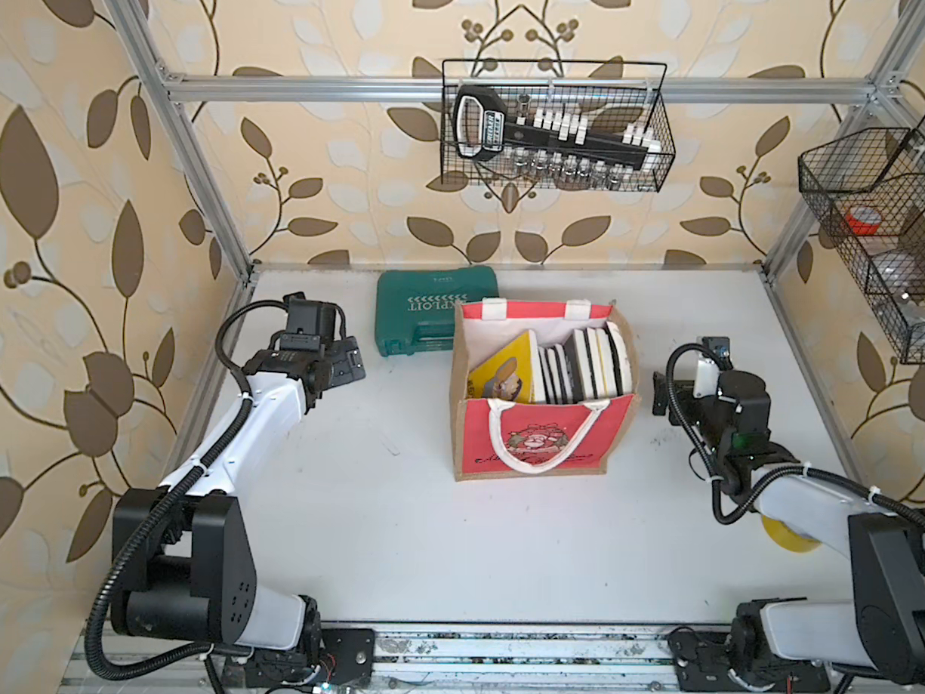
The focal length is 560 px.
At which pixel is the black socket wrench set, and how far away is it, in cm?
(546, 146), 86.6 cm
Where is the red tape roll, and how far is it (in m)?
(861, 220), 0.818 m
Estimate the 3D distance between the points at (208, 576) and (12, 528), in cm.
41.4
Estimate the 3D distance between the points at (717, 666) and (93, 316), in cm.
98.5
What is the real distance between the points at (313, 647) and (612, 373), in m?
0.530
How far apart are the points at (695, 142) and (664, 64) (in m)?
0.198
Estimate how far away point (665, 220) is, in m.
1.170
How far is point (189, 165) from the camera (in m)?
1.022
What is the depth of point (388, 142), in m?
1.017
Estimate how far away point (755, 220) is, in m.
1.156
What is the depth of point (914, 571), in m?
0.441
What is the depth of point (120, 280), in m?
0.848
